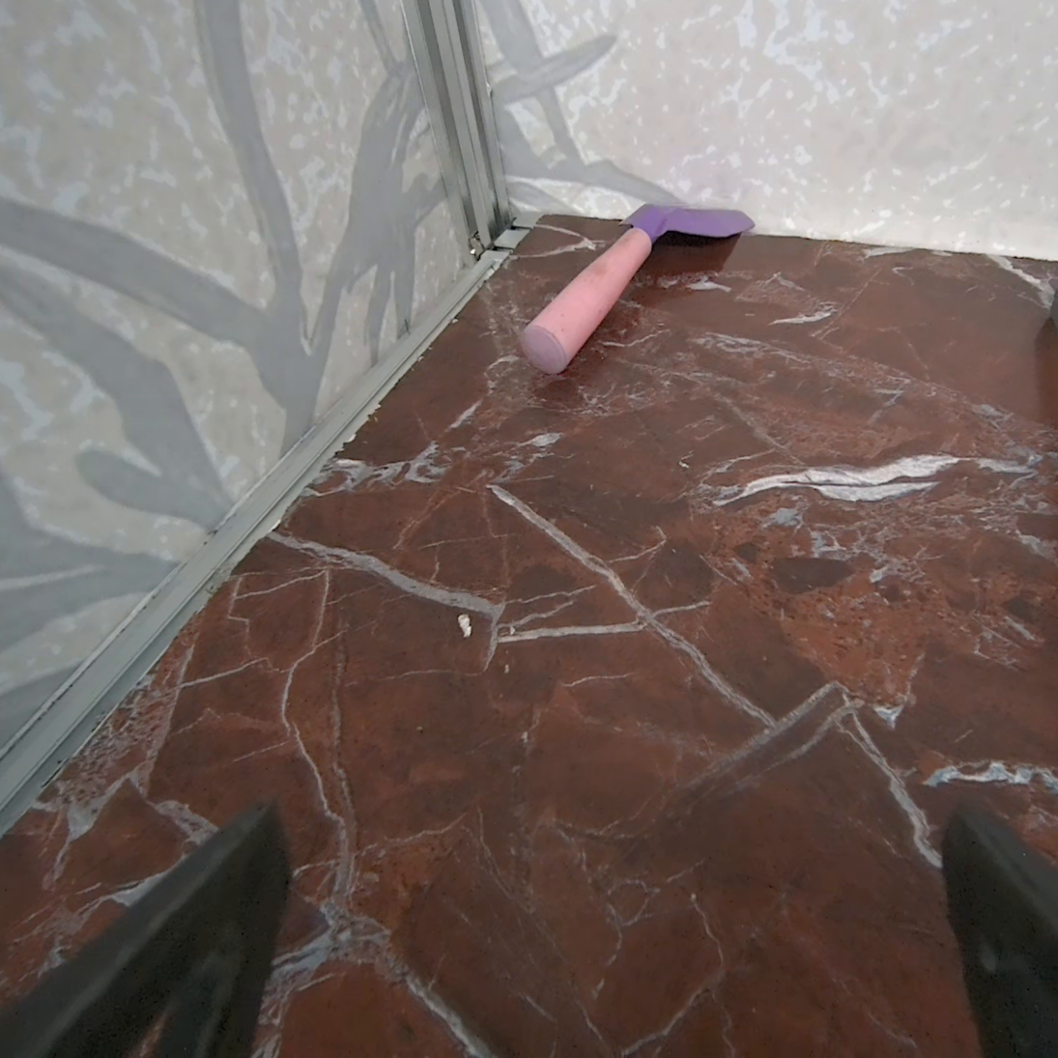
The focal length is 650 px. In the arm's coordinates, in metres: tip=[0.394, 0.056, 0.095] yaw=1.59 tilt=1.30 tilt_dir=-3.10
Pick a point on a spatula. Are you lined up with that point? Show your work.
Spatula: pixel (592, 300)
Going straight down, the gripper lands at: (643, 999)
Offset right in the picture: about -0.016 m
Offset up in the picture: about 0.257 m
Picture right, in the arm's axes = (cos(yaw), sin(yaw)) = (cos(1.59), sin(1.59)) = (-0.019, 1.000)
Picture up, in the arm's axes = (-sin(yaw), cos(yaw)) = (-1.000, -0.019)
Move = offset right * picture right + offset up * picture up = -0.016 * (-0.019, 1.000) + 0.257 * (-1.000, -0.019) = (-0.257, -0.021) m
Target = tip + move = (0.394, 0.056) + (-0.257, -0.021) = (0.137, 0.035) m
Distance to move = sqrt((-0.257)^2 + (-0.021)^2) = 0.258 m
Lined up (within 0.02 m)? 0.258 >= 0.02, so no
